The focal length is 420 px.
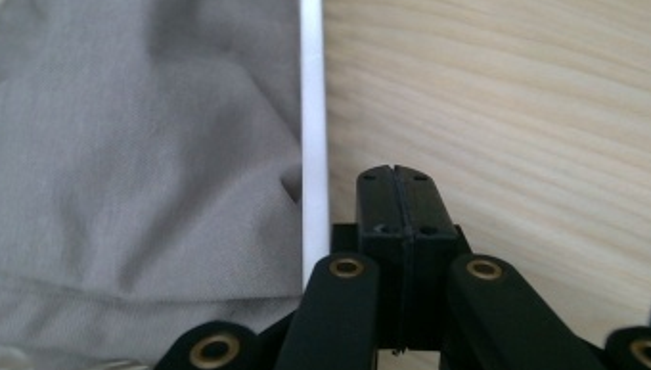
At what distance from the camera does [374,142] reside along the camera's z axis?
0.179 metres

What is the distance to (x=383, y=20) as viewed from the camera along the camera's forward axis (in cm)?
19.6

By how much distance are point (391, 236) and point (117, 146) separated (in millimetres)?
137

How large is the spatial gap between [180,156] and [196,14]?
0.239 feet

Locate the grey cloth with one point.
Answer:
[127,131]

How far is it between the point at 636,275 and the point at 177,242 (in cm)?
17.5

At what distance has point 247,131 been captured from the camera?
17.9 centimetres

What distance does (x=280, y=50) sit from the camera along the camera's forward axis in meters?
0.194

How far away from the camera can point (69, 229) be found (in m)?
0.167

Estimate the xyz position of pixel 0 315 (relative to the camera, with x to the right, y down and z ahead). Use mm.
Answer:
(-118, 47, 160)

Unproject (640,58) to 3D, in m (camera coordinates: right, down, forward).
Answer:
(0.141, -0.057, 0.175)

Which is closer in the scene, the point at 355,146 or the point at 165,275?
the point at 165,275

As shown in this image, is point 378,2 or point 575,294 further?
point 378,2

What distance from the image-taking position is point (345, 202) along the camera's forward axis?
0.174 m

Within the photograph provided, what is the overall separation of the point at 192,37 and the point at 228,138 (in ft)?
0.184

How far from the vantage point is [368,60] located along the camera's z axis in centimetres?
19.1

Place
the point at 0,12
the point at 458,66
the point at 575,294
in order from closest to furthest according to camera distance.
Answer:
the point at 575,294 < the point at 458,66 < the point at 0,12

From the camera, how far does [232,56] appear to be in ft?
0.635
